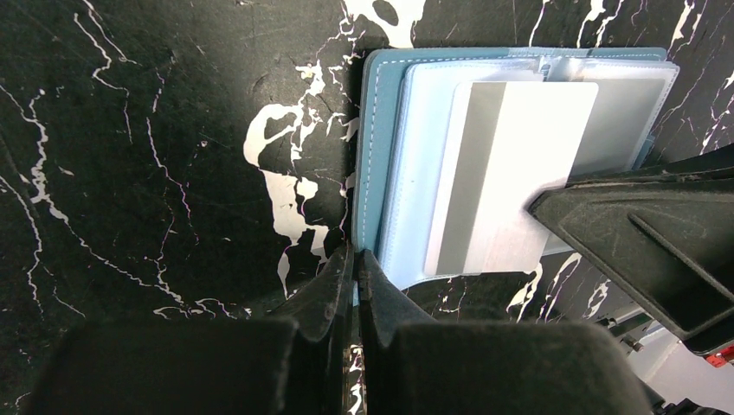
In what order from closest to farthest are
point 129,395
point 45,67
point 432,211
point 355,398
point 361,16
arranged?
point 129,395 < point 45,67 < point 361,16 < point 432,211 < point 355,398

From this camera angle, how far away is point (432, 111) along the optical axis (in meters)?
0.122

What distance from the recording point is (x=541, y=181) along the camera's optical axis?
0.492 ft

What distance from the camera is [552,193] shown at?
14.7 cm

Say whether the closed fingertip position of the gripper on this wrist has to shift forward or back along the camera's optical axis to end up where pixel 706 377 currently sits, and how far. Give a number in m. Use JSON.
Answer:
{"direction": "forward", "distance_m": 0.371}

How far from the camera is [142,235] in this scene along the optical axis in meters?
0.110

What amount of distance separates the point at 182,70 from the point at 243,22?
20 millimetres

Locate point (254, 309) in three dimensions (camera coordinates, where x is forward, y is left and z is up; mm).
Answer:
(144, 41, -38)

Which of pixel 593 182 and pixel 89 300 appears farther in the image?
pixel 593 182

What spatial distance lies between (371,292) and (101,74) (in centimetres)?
8.3

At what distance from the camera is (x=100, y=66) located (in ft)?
0.280

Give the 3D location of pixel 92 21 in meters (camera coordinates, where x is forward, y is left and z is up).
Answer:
(0.081, 0.059, 0.042)

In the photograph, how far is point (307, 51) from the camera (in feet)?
0.342

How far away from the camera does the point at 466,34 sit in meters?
0.124

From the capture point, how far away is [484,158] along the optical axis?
0.138 metres

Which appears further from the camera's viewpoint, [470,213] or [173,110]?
[470,213]

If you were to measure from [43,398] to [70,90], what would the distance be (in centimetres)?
8.1

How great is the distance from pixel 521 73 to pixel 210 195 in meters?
0.111

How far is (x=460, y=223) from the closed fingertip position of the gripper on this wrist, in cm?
4.5

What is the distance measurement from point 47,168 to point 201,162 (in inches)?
1.39

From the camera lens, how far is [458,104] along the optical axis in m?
0.124

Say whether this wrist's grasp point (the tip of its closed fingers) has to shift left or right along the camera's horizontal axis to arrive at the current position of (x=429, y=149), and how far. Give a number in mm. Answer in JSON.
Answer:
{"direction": "right", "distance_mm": 26}

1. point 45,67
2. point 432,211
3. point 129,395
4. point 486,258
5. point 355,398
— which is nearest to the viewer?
point 129,395

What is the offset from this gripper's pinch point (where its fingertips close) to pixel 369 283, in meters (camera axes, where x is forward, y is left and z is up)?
(-0.045, -0.005, -0.002)

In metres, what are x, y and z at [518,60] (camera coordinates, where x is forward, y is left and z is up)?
(0.127, -0.054, 0.052)

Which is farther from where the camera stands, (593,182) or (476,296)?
(476,296)

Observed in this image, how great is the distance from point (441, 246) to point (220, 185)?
90 millimetres
